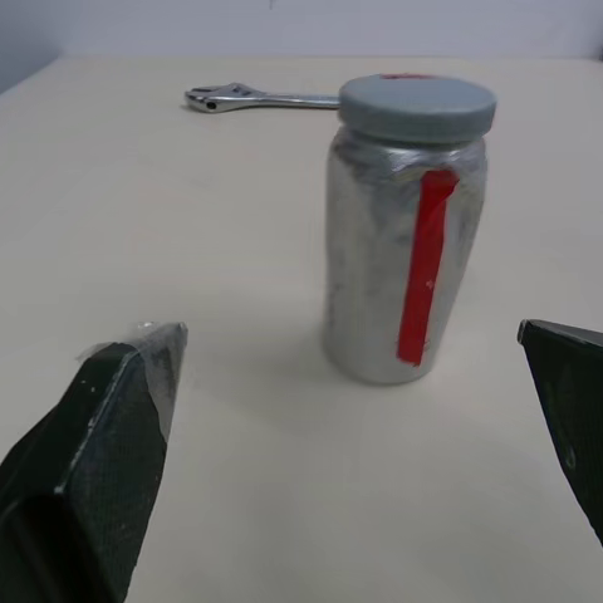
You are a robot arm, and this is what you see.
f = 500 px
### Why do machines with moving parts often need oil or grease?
Lubrication reduces friction and wear between the parts that rub together.

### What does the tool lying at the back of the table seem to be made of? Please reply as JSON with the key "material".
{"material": "metal"}

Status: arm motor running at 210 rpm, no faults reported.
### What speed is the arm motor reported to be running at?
210 rpm

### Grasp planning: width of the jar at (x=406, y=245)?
51 mm

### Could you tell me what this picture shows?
A silvery jar with a grey lid and a strip of red tape stands on a pale table between two dark gripper fingers, with a metal wrench lying behind it.

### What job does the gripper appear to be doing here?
It seems to be getting ready to grasp the container in front of it.

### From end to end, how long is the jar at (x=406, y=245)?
112 mm

